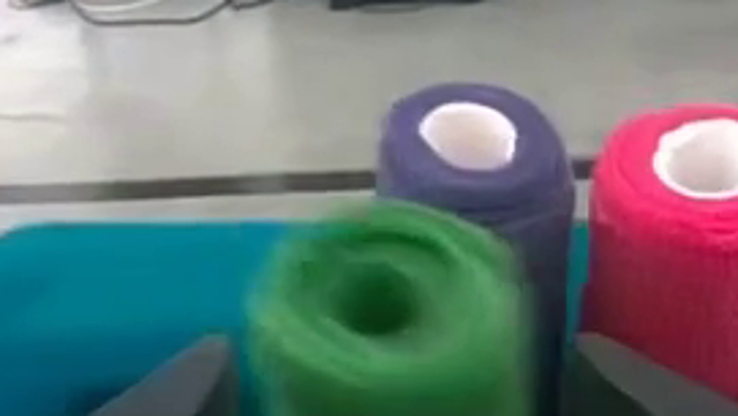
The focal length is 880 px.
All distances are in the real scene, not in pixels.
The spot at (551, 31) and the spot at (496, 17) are 17 cm apart.
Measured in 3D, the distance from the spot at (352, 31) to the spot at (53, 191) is 96 cm.
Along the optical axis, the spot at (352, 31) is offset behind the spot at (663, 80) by 34 cm.
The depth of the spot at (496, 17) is 244 cm.
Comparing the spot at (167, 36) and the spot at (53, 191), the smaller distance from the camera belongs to the spot at (53, 191).
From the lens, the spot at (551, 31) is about 235 cm away.
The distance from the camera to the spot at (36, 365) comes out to 22 cm.
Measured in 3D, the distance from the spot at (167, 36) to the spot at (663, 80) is 133 cm.
